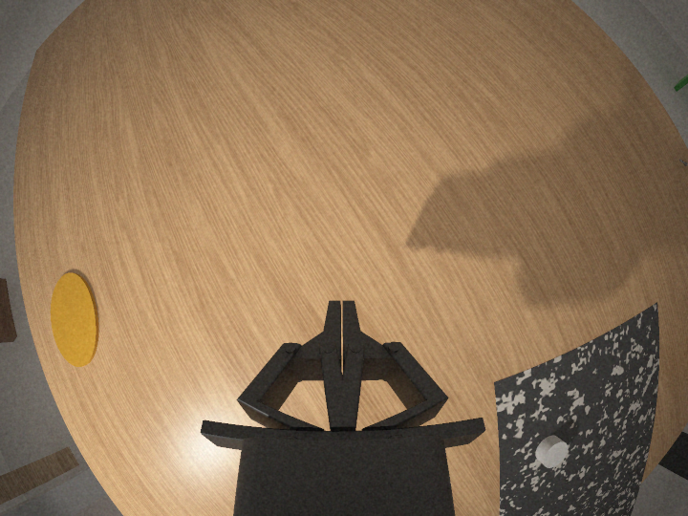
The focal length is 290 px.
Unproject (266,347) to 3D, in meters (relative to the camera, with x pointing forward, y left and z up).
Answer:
(0.189, 0.053, -0.061)

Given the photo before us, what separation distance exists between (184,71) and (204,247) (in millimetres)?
192

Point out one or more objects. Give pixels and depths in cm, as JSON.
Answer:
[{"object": "cap", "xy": [551, 451], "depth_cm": 15.1}, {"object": "coaster", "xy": [75, 319], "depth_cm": 20.0}]

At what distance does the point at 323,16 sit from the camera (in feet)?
0.721

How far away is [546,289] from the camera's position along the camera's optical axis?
0.590 ft

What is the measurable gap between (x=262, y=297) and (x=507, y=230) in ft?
0.587

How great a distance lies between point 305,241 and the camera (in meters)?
0.195

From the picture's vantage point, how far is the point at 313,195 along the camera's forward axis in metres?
0.199

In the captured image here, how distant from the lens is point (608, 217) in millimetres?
181

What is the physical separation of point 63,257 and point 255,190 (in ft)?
0.794

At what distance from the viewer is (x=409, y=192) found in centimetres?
19.4

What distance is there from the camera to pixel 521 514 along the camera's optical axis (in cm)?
15.6

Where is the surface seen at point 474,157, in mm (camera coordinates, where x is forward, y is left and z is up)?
(194, -97, 75)

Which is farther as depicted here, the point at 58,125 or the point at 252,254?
the point at 58,125

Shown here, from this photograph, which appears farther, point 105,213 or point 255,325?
point 105,213

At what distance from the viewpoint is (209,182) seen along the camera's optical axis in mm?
206

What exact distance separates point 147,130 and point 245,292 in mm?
190

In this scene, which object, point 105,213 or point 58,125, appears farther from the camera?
point 58,125
